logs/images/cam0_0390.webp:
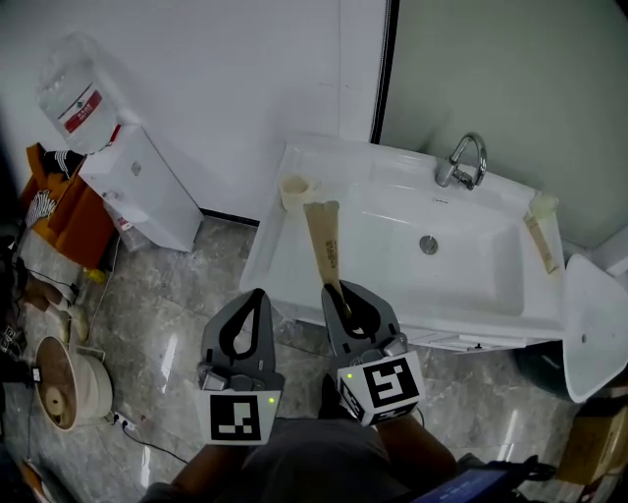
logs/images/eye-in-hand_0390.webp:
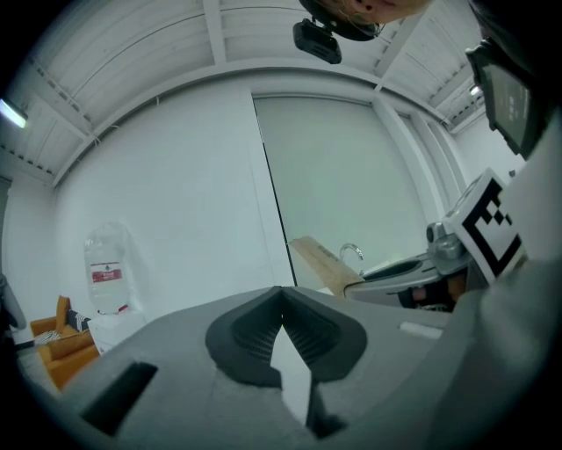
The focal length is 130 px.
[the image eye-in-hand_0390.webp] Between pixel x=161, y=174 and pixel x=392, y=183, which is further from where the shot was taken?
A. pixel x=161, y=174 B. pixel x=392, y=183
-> B.
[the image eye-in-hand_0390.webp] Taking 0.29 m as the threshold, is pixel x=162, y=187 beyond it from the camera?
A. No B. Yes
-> B.
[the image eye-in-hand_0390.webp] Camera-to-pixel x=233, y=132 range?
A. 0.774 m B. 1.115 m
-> A.
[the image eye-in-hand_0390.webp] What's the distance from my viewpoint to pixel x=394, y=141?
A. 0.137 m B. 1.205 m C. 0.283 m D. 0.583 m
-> B.
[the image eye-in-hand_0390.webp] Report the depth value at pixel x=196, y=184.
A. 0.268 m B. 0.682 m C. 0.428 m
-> B.
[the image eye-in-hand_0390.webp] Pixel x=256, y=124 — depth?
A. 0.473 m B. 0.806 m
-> B.
